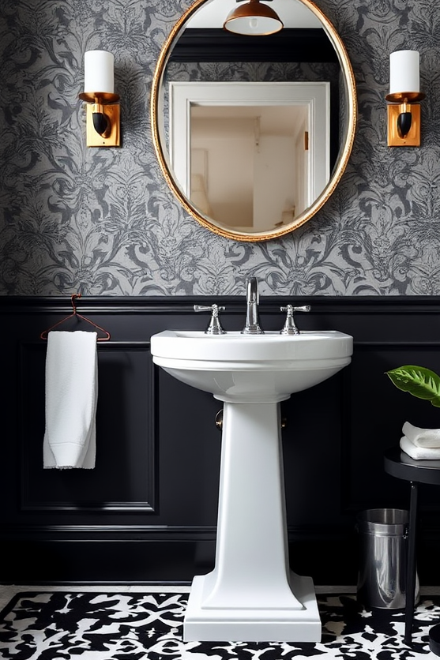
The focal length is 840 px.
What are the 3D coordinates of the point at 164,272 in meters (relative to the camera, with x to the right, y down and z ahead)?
(-0.19, -0.19, 2.89)

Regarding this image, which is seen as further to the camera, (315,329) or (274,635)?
(315,329)

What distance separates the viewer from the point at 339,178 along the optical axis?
2822 millimetres

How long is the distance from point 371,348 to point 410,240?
39cm

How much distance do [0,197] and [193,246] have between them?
676 mm

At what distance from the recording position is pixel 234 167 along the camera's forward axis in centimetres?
283

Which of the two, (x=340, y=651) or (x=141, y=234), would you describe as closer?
(x=340, y=651)

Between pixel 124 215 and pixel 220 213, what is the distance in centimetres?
33

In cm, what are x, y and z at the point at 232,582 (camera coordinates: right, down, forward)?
(4, 74, 243)

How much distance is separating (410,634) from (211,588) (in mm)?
609

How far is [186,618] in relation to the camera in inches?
92.3

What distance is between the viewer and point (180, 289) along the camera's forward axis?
289 cm

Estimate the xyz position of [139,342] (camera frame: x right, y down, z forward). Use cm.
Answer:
(-27, 4, 288)

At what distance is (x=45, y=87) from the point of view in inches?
115

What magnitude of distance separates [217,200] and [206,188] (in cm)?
6

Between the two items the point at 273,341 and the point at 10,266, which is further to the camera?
the point at 10,266

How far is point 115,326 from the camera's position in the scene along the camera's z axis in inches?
114

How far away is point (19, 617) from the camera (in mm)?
2547

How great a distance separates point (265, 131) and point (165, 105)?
1.14ft

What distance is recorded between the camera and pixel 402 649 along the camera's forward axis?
7.40ft

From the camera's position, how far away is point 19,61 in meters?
2.93
